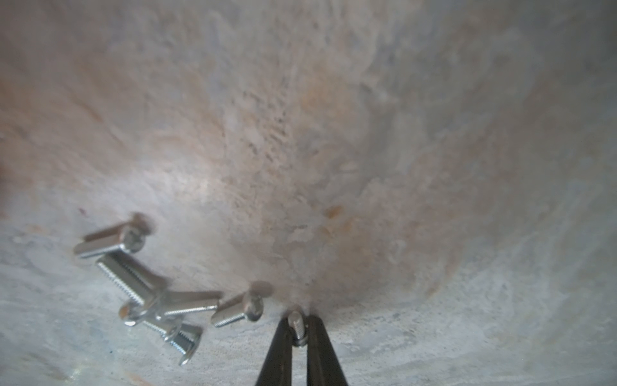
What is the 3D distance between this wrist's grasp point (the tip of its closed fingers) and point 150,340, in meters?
0.07

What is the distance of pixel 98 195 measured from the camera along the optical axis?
0.06 meters

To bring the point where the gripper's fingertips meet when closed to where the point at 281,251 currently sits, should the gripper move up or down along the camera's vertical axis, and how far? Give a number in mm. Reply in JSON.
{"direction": "up", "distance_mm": 35}

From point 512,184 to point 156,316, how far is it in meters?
0.12

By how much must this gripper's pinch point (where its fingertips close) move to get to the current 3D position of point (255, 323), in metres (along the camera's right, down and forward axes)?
(-0.020, -0.002, 0.001)

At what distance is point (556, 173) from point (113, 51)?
11.3 cm

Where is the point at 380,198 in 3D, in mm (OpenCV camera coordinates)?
(24, -1, 64)

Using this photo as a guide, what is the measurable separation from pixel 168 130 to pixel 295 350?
0.11 metres

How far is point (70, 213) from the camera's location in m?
0.06

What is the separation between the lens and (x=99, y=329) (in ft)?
0.32

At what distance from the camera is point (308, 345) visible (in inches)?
3.09

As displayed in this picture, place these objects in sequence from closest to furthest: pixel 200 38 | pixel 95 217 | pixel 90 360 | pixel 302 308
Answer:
1. pixel 200 38
2. pixel 95 217
3. pixel 302 308
4. pixel 90 360

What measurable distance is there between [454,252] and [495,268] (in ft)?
0.07

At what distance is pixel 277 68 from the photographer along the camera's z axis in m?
0.05

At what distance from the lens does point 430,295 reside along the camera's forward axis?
8.8cm

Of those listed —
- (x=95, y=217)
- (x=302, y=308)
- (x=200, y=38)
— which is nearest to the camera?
(x=200, y=38)

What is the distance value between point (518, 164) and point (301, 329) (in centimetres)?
8.9

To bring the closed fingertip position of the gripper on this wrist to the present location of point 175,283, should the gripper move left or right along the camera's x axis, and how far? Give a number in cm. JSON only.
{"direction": "left", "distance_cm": 4.7}

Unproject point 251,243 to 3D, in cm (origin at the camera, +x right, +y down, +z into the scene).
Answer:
(-1.6, 1.2, 7.2)

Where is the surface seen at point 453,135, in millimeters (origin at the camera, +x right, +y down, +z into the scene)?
(39, -16, 54)

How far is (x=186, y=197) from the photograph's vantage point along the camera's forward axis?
6.2 cm

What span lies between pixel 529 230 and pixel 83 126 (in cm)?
13.1

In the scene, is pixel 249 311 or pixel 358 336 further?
pixel 358 336

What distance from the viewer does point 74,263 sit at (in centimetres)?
7.5

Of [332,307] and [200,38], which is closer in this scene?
[200,38]

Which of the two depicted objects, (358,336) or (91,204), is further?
(358,336)

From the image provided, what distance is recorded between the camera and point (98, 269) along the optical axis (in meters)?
0.08
